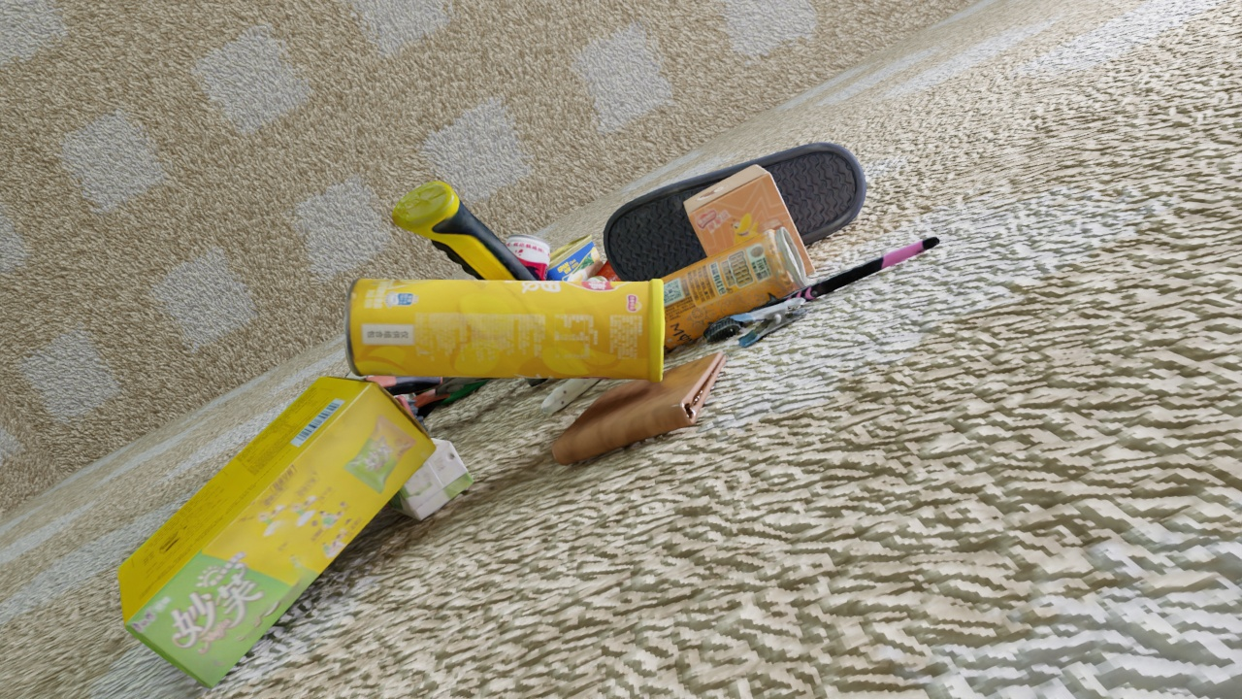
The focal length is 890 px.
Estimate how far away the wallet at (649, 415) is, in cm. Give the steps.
Edges: (554, 458), (723, 353)
Physical size parallel to the image plane ≈ 13.8 cm
Size in pixels = sqrt((723 - 554)^2 + (458 - 353)^2) = 199 px
Distance = focal length * physical size / size in pixels = 890 * 13.8 / 199 = 61.7 cm
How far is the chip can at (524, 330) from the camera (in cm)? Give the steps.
Edges: (346, 330), (664, 330)
Physical size parallel to the image plane ≈ 21.9 cm
Size in pixels = 664 - 346 = 318 px
Distance = focal length * physical size / size in pixels = 890 * 21.9 / 318 = 61.3 cm
